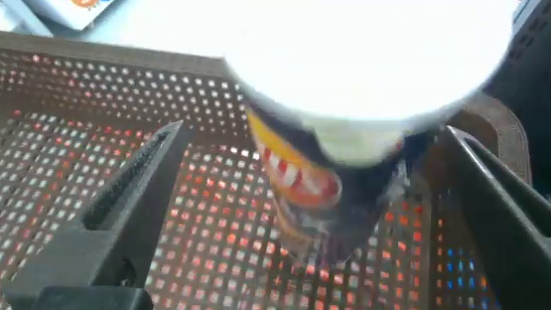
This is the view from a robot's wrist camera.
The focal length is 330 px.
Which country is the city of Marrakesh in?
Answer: Morocco
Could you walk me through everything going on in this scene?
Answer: A dark blue container with a white top and a red and yellow logo sits between two dark gripper fingers. Below it is a brown basket or tray full of small holes, with red showing through many of them. A bright, pale surface is visible beyond the basket's edge.
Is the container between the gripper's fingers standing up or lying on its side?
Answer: It is roughly upright, with its white top towards the camera.
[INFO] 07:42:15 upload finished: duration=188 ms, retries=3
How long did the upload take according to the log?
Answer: 188 ms
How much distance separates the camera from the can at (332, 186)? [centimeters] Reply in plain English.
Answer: That's 9 cm.
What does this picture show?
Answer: It shows a gripper around a dark blue container with a white top, above a brown perforated basket.
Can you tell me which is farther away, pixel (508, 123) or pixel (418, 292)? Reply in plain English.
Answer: I think pixel (418, 292).
